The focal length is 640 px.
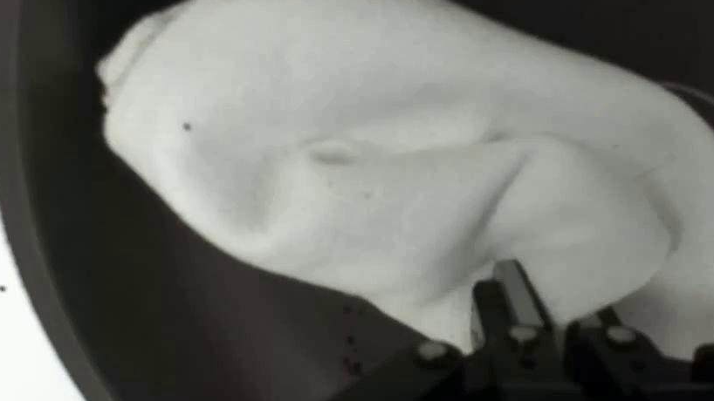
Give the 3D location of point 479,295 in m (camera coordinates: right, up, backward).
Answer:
(0.029, -0.023, -0.150)

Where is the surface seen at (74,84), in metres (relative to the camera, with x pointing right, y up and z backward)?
(-0.060, 0.025, -0.144)

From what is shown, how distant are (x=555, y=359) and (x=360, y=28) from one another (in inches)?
3.17

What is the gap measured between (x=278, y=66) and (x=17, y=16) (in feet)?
0.158

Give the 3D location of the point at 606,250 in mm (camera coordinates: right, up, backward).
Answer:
(59, -12, -146)

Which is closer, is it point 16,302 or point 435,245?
point 435,245

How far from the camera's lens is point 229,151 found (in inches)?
5.69

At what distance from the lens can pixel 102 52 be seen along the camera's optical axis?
14.7 centimetres

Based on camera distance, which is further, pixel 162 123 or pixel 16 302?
pixel 16 302

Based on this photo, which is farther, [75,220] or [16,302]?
[16,302]

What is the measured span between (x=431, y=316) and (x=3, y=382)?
184mm

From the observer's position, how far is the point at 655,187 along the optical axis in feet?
0.490

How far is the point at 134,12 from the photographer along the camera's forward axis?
150 mm

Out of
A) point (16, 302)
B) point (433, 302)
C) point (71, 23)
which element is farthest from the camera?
point (16, 302)

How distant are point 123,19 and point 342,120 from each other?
2.05 inches

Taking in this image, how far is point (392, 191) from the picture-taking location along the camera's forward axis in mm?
148

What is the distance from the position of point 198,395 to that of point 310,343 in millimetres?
43

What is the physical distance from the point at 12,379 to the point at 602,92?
236mm

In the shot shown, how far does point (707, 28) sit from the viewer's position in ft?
0.527

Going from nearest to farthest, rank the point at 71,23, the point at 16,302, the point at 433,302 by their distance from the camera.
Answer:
1. the point at 71,23
2. the point at 433,302
3. the point at 16,302

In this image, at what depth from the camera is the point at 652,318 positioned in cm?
15.3

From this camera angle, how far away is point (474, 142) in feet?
0.492

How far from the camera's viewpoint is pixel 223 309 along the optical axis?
200 mm
